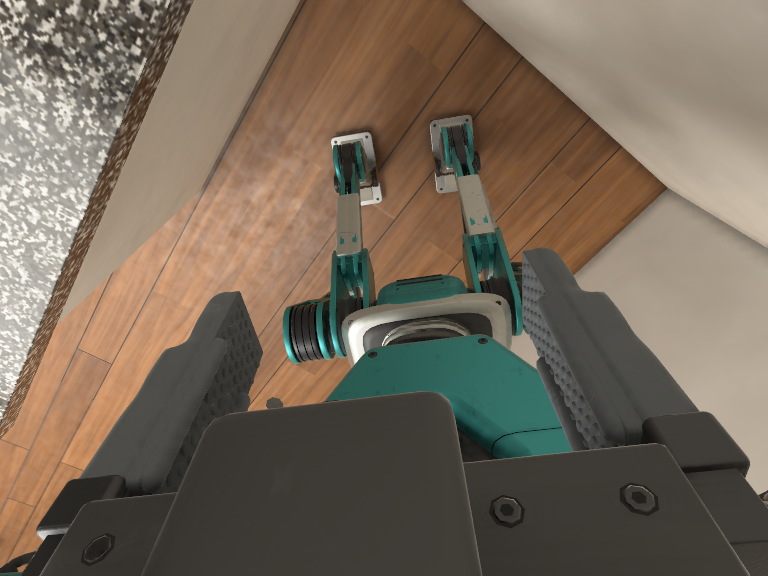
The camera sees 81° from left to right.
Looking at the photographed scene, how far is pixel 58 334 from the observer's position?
164.0 centimetres

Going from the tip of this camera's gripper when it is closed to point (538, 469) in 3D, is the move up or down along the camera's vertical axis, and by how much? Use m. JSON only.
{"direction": "down", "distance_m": 0.021}

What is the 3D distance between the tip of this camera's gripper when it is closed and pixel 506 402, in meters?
0.235

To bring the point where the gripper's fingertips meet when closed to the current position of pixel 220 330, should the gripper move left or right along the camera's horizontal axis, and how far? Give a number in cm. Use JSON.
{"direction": "left", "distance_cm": 4.9}

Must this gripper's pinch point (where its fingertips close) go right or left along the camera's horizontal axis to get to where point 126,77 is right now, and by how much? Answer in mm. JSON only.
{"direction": "left", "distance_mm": 216}

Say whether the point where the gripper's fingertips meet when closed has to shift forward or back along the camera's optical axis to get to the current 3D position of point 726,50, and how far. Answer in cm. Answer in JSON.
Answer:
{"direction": "forward", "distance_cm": 19.3}

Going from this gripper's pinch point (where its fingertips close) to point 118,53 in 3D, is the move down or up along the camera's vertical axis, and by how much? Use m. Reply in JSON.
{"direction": "up", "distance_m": 0.198}

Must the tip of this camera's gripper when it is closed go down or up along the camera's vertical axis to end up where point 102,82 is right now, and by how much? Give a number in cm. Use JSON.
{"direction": "up", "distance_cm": 17.9}

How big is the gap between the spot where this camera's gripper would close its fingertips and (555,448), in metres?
0.221

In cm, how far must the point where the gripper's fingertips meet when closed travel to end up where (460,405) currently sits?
23.2

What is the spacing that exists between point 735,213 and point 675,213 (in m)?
0.377

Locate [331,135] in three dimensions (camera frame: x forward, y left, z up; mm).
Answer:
(1276, 148, 430)

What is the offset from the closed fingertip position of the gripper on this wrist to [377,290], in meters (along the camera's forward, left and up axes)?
(1.380, 0.022, -0.003)

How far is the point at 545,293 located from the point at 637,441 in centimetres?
4.9

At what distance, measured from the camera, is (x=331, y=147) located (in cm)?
129.3

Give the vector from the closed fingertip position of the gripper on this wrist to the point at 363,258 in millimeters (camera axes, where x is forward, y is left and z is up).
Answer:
(521, 31, 50)

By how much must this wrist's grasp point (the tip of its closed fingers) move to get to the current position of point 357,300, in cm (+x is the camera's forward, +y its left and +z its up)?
(47.8, 3.7, -1.2)

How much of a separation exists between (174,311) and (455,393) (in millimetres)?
1450

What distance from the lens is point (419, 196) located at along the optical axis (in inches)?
53.80

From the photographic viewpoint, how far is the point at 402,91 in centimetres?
121.6
